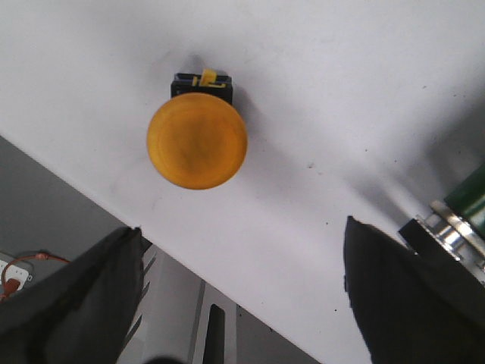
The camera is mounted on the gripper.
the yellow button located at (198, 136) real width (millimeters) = 38
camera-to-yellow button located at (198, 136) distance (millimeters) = 140
